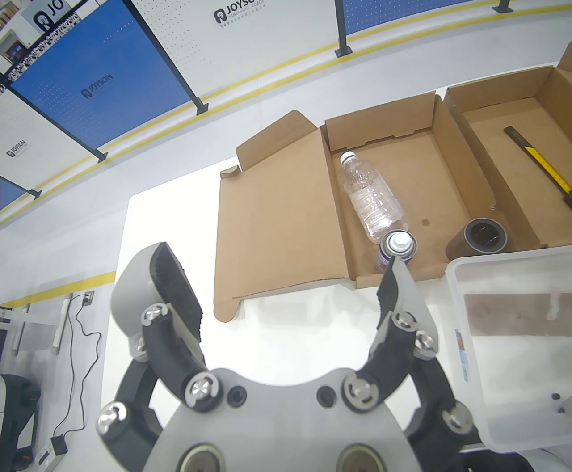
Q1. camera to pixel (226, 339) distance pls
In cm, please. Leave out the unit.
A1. 40

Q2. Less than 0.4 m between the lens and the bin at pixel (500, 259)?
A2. yes

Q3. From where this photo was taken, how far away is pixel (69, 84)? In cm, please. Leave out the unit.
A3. 182

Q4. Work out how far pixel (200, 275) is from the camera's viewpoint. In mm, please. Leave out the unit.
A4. 461

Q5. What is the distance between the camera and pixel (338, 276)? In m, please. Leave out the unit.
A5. 0.31

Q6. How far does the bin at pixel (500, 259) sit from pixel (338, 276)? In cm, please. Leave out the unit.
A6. 19

